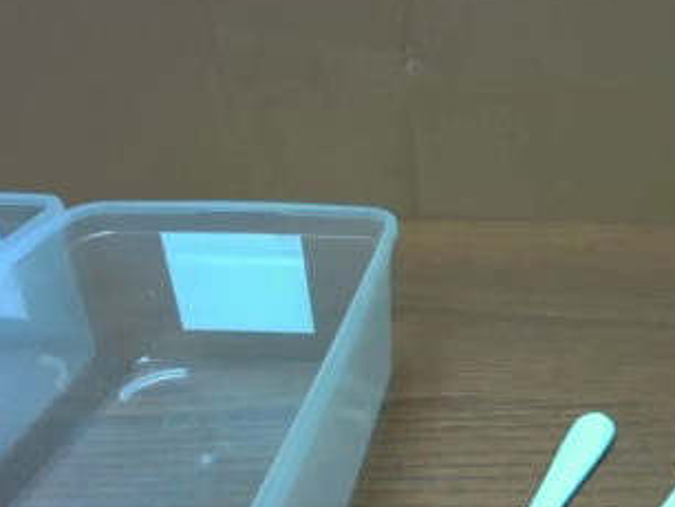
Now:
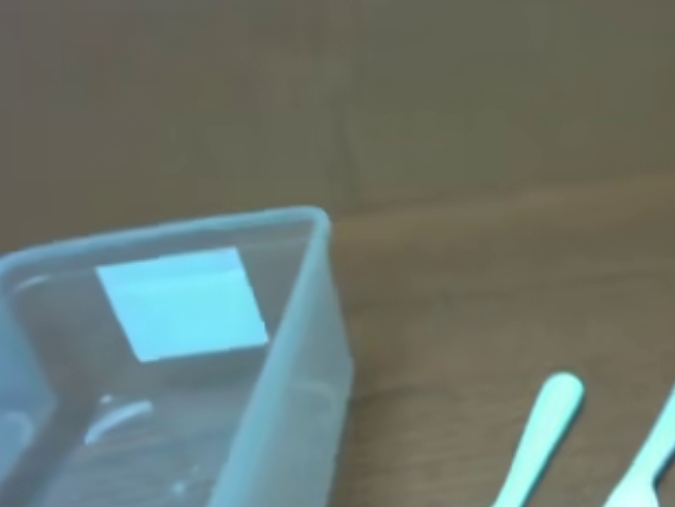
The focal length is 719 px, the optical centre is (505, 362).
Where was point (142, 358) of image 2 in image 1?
[186, 326]
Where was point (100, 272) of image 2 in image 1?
[164, 236]
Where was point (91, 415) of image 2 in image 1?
[127, 373]
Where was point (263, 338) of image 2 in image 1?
[309, 328]
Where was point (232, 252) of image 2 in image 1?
[296, 239]
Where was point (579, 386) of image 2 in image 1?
[610, 427]
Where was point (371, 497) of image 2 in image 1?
[394, 501]
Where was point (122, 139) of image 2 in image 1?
[196, 109]
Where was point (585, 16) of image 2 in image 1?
[666, 67]
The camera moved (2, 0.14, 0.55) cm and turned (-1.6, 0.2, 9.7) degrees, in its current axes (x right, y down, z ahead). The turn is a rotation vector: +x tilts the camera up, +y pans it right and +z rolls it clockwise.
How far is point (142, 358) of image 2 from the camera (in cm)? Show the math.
In image 1: (186, 326)
Lens distortion: small
With the camera's turn undone = (186, 326) rotated by (1.6, -0.2, -9.7) degrees = (180, 361)
Disparity in x = 180 - 142 = 38 px
Pixels from centre = 180 - 505 = -325 px
Depth = (focal length * move right - pixels from centre * move ahead) / disparity = (719 * 2 - (-325) * 0.55) / 38 = (1438 - (-178.75)) / 38 = 1616.75 / 38 = 42.5 cm
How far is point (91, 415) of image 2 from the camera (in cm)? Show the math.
In image 1: (127, 373)
Lens distortion: small
With the camera's turn undone = (127, 373) rotated by (1.6, -0.2, -9.7) degrees = (130, 417)
Disparity in x = 130 - 91 = 39 px
Pixels from centre = 130 - 505 = -375 px
Depth = (focal length * move right - pixels from centre * move ahead) / disparity = (719 * 2 - (-375) * 0.55) / 39 = (1438 - (-206.25)) / 39 = 1644.25 / 39 = 42.2 cm
